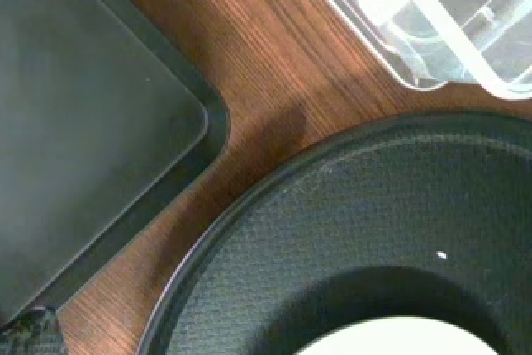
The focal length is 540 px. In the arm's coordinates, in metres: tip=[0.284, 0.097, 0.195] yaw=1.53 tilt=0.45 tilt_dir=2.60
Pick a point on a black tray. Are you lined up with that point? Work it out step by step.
Black tray: at (453, 218)
Going straight down, the gripper lands at: (241, 182)
Gap right in the image ≈ 0.127 m
Gap up in the image ≈ -0.025 m
Image right, in the arm's axes = (cos(yaw), sin(yaw)) = (cos(1.53), sin(1.53)) = (0.041, 0.999)
Image up, in the arm's axes = (-sin(yaw), cos(yaw)) = (-0.999, 0.041)
Move = gap right * image right + gap up * image up = 0.127 * (0.041, 0.999) + (-0.025) * (-0.999, 0.041) = (0.030, 0.126) m
Target = tip + move = (0.284, 0.097) + (0.030, 0.126) = (0.314, 0.223) m
Length of the move = sqrt(0.030^2 + 0.126^2) = 0.130 m
Lined up (within 0.02 m)? 0.130 >= 0.02, so no
